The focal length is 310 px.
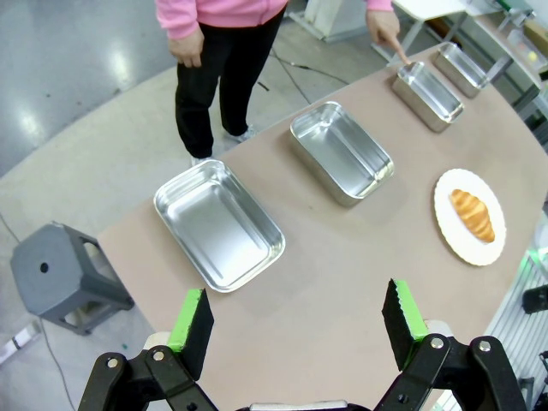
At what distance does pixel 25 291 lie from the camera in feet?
2.457

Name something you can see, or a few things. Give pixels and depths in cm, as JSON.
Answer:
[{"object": "stool", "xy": [60, 274], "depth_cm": 79.9}]

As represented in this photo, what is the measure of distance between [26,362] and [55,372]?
176mm

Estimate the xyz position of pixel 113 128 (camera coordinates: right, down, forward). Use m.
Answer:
(-0.889, -0.450, 1.526)

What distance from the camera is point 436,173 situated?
618mm

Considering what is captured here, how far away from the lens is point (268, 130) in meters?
0.574

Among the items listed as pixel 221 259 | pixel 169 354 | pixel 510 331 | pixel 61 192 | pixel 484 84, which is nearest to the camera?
pixel 169 354

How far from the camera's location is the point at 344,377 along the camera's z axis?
43.5cm

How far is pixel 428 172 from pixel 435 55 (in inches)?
18.72

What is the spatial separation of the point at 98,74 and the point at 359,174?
6.061 ft

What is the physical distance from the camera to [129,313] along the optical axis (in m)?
1.182

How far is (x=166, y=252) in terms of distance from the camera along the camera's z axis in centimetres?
45.5

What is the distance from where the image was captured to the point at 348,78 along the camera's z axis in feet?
6.380

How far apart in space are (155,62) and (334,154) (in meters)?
1.673

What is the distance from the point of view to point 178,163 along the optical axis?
1.518m

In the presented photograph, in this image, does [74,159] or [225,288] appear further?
[74,159]

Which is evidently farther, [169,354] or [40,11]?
[40,11]

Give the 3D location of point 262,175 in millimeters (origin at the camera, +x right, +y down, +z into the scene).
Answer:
(-20, -61, 538)
